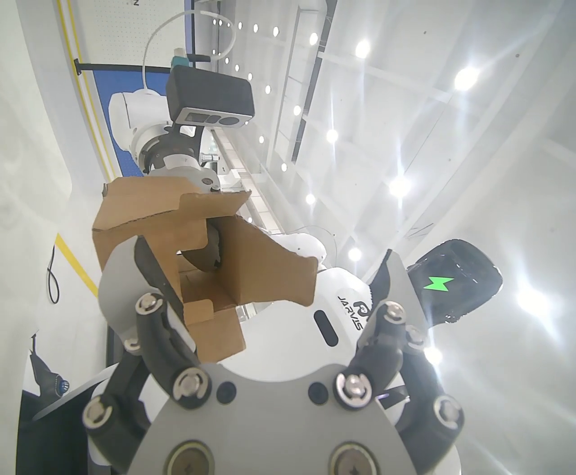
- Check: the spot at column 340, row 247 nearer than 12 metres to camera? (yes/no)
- Yes
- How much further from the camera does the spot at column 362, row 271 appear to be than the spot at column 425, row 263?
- Approx. 4.50 metres
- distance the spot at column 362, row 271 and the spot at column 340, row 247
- Approx. 0.76 metres
